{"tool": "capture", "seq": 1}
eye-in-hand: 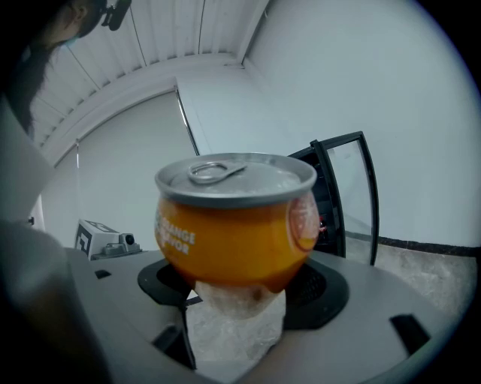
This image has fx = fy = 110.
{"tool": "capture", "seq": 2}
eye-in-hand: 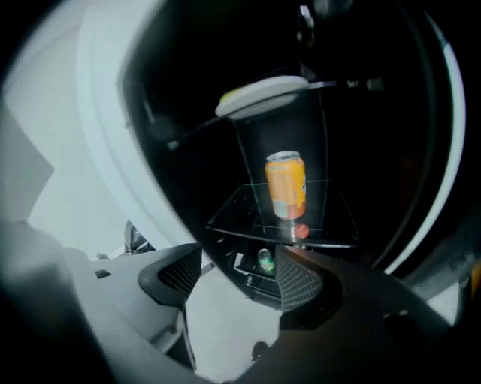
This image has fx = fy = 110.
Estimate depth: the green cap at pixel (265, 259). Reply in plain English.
Roughly 44.4 centimetres.
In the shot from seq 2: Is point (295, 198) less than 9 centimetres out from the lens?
No.
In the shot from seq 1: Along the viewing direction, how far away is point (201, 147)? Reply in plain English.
Estimated at 102.7 centimetres.
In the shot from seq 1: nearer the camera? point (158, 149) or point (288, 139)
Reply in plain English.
Point (158, 149), by the look of it.
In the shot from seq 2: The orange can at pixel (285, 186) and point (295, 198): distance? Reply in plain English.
That's roughly 3.3 centimetres.
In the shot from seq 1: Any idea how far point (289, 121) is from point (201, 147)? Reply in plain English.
Estimated: 102.0 centimetres.
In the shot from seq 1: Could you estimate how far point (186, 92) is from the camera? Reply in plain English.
Estimated at 101.4 centimetres.
